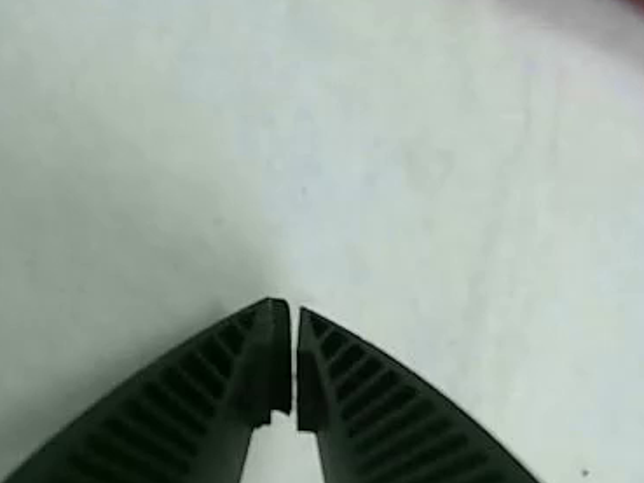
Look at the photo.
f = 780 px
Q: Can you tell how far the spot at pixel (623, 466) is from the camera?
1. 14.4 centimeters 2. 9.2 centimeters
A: 1
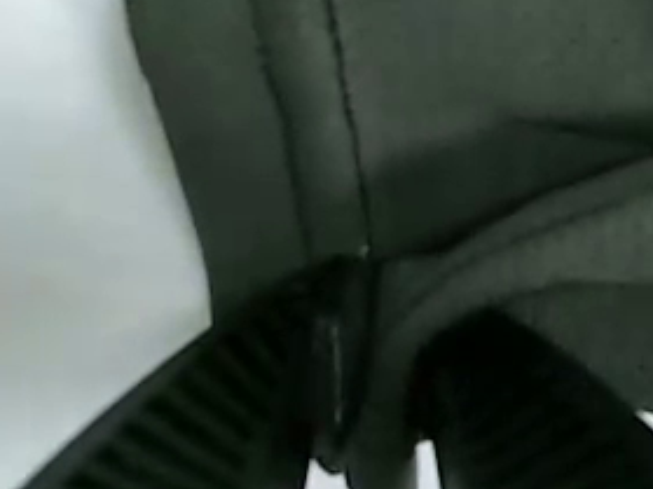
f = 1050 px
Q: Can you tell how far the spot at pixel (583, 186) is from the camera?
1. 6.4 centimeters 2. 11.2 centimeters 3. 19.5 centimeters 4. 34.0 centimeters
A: 2
